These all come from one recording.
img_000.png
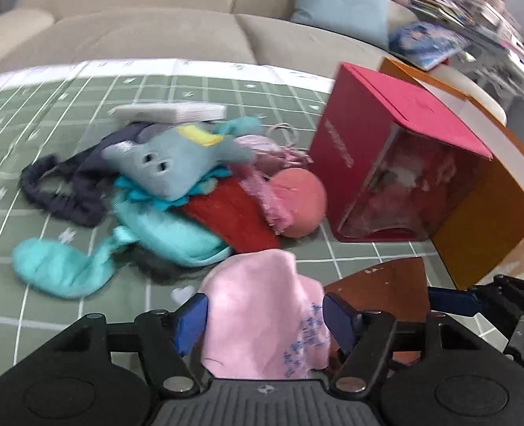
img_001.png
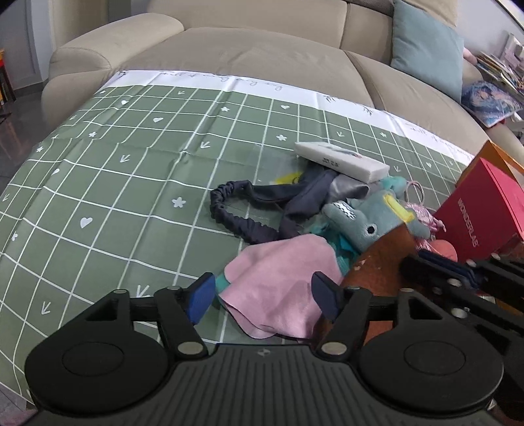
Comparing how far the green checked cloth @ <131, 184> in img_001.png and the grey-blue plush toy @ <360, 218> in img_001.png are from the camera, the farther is the green checked cloth.
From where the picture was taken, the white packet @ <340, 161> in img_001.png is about 24 cm away.
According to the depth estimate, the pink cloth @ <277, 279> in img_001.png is 17 cm from the camera.
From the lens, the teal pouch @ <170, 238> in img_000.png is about 17 cm away.
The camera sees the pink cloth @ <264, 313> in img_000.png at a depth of 15 cm.
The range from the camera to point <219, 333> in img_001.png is 17 cm.
